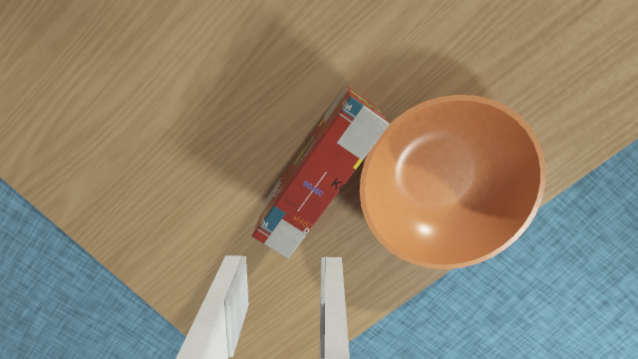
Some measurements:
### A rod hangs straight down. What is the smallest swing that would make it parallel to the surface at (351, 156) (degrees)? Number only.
90

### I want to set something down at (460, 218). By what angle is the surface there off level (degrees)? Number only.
35

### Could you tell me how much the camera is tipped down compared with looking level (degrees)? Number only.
72

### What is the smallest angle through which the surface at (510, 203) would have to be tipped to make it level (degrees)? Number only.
55

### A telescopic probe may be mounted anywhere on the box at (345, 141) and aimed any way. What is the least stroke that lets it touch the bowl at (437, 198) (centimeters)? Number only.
0.5

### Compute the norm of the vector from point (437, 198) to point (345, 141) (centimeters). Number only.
9.6

